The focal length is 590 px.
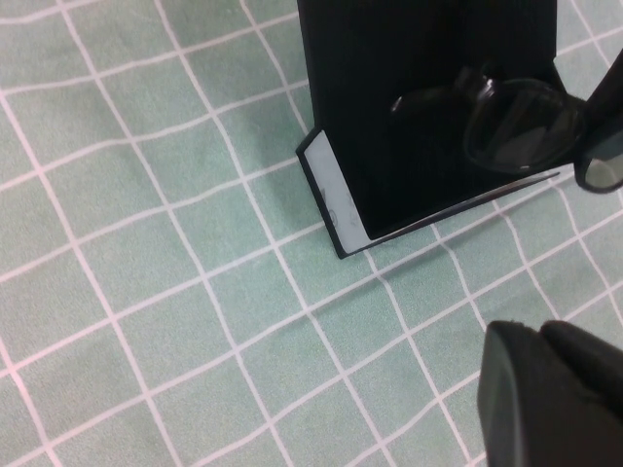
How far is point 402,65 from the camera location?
0.946 feet

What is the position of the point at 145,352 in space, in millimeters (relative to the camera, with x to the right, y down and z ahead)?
(-78, 54, 284)

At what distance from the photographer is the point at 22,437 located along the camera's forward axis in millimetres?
265

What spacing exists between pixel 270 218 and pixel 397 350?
99 millimetres

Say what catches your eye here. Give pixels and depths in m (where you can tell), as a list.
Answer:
- case [341,208]: 0.304 m
- glasses [521,127]

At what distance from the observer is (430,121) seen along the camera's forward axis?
300mm

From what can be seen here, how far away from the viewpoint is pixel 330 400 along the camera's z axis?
0.984 feet

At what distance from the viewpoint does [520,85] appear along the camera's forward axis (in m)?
0.24

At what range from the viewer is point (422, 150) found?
0.30 m

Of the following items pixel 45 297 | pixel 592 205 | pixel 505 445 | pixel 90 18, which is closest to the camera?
pixel 505 445

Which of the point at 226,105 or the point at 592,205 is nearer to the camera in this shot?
the point at 226,105

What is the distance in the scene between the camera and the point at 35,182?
0.29 meters

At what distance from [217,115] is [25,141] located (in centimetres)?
9.6

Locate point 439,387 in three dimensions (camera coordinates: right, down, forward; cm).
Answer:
(7.2, 8.0, 32.2)

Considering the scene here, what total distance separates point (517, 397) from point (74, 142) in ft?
0.89

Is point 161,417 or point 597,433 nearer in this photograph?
point 597,433

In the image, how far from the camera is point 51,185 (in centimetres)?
28.8

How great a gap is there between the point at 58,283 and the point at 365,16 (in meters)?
0.19
